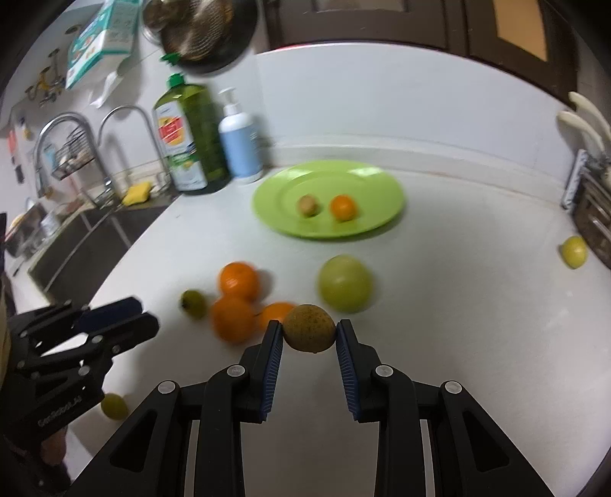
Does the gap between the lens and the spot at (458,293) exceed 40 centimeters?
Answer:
nope
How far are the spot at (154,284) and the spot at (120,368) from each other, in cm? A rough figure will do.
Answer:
approximately 12 centimeters
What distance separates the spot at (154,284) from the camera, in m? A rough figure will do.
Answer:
approximately 0.26 meters
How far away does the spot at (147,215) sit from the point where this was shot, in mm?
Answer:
approximately 441 millimeters
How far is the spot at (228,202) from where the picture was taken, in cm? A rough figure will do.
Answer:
approximately 38 centimeters
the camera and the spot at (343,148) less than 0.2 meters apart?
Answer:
nope
